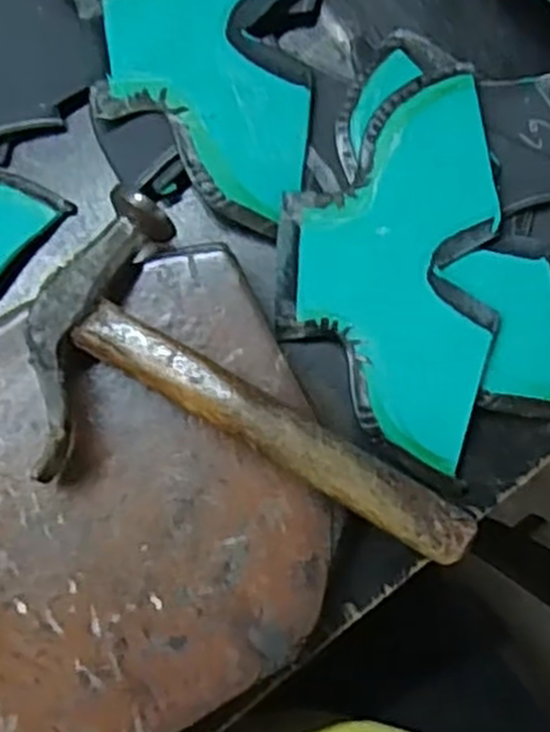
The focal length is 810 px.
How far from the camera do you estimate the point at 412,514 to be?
0.970 feet

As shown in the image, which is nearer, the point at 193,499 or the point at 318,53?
the point at 193,499

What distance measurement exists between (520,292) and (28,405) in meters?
0.204

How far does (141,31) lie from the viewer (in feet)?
1.150

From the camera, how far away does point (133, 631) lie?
319 mm

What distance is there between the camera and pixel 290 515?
0.320 metres

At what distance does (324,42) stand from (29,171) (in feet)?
0.466

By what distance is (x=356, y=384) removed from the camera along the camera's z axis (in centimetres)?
33.7

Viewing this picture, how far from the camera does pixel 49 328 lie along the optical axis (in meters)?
0.313

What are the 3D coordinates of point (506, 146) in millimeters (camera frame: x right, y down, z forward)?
(100, -95, 338)

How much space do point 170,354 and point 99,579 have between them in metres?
0.092

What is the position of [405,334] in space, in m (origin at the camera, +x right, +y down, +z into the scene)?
(0.055, -0.014, 0.334)

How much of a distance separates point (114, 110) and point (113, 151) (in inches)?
0.67

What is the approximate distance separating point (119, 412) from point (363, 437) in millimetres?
100

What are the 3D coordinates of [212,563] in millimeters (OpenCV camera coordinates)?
(-23, 77, 321)

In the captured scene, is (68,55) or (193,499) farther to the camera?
(68,55)

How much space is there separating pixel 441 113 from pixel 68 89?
161 millimetres

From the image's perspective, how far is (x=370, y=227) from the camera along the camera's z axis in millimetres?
335

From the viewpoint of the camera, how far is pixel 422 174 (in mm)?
336

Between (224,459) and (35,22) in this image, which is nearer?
(224,459)

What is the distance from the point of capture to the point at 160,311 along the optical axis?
33.6 cm
